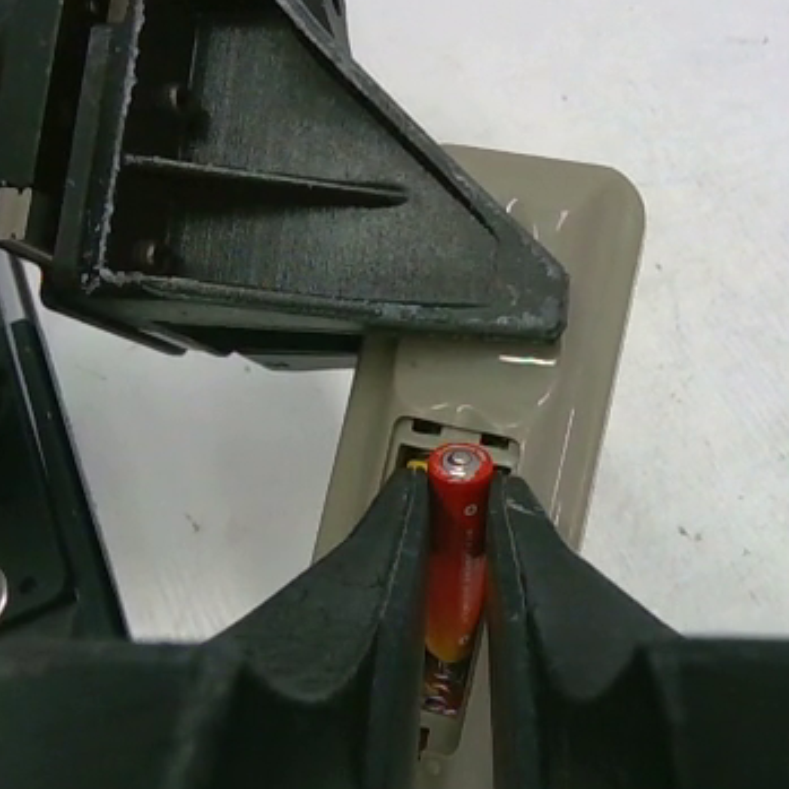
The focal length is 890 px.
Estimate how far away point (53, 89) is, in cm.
15.7
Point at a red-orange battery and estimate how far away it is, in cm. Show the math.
Position in the image: (462, 469)
Edge pixels: (458, 661), (461, 446)
Size in pixels = sqrt((461 - 458)**2 + (661 - 446)**2) = 215 px
True size ~ 3.7 cm
Distance from the camera = focal length * true size / size in pixels = 890 * 3.7 / 215 = 15.3 cm
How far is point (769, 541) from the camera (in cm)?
35.5
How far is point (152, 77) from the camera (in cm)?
15.8
